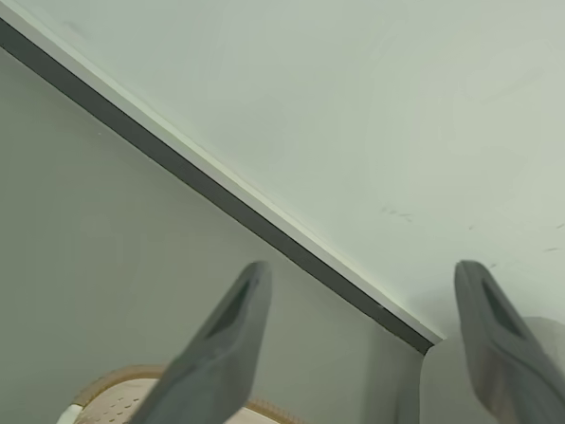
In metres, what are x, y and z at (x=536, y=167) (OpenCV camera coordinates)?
(0.359, -0.067, 0.606)

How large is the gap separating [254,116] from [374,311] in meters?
0.410

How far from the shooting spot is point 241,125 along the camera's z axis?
67.2cm

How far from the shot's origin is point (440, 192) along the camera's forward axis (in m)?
0.662

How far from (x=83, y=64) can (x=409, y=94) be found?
42.7 cm

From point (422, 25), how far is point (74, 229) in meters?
0.486

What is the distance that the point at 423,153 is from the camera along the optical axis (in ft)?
2.079

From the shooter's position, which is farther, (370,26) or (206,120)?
(206,120)

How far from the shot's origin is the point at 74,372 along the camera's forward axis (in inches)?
20.00

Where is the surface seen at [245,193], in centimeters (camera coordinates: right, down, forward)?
(-5.3, -2.8, 72.3)

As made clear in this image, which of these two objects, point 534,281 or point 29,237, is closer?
point 29,237

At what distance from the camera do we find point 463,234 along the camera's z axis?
697mm

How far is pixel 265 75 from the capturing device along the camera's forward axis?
0.621 meters

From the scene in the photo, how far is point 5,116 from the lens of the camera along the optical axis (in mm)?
624

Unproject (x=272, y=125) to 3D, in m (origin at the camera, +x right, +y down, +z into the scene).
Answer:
(-0.010, -0.119, 0.661)

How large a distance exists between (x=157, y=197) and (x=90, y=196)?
94mm

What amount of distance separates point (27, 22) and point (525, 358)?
71.8 centimetres

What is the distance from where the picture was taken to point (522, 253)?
0.693 metres

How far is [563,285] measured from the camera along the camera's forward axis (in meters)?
0.711

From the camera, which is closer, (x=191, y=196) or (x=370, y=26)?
(x=370, y=26)

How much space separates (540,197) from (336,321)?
1.286 feet
